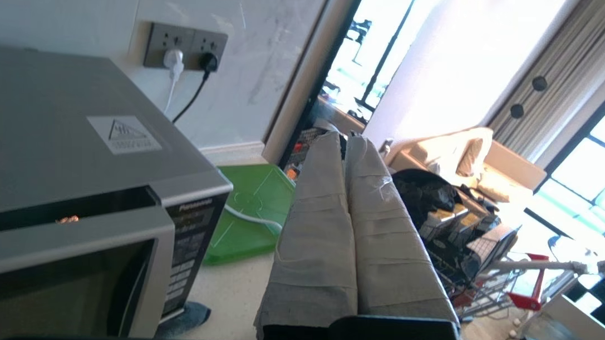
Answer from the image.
Tell me how far into the scene the surface at (103, 224) sits, measured from the camera. (in centimeters)
Answer:
About 30.8 cm
Between the surface at (2, 22) and the surface at (262, 7), how far is it, in centimeters?
Answer:
About 44.4 cm
What's the front-to-back distance from the surface at (72, 59) to the surface at (275, 66), relative to the camera, in centimeters?
Answer:
About 35.5 cm
